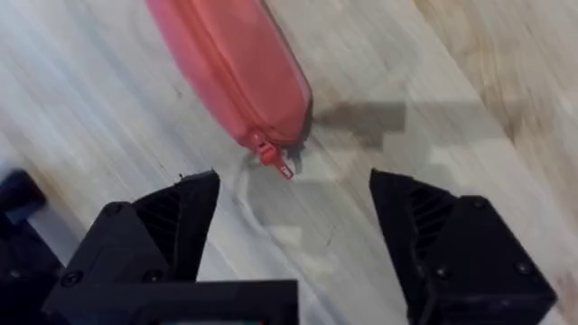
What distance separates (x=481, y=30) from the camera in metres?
0.27

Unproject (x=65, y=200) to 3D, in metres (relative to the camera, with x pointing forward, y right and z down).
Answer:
(0.360, -0.248, 0.047)

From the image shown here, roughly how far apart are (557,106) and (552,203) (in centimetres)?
8.2

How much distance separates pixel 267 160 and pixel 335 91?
0.10m

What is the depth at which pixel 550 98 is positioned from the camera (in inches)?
10.48

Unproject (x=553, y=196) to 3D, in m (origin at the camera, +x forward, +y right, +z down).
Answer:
(0.279, 0.220, 0.033)

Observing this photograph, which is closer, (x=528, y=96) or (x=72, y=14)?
(x=528, y=96)

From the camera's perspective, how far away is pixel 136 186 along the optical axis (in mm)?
343

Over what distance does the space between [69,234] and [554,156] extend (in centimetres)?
48.2

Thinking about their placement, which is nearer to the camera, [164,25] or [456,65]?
[164,25]

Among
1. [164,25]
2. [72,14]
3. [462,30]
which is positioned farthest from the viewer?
[72,14]

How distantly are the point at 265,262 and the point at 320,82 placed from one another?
185 millimetres

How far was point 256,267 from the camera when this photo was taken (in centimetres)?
33.7

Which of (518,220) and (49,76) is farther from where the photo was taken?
(49,76)

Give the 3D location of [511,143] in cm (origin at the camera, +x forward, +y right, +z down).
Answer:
(27.7, 18.4, -1.2)

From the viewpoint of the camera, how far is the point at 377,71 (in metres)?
0.28

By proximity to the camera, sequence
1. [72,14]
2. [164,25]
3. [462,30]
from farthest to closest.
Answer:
[72,14] → [462,30] → [164,25]

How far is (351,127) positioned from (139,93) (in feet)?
0.68

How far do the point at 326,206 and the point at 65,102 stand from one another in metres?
0.28

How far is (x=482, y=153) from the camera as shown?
0.28 m

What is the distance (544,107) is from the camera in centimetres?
26.8

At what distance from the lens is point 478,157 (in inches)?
11.15

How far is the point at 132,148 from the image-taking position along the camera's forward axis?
0.34m
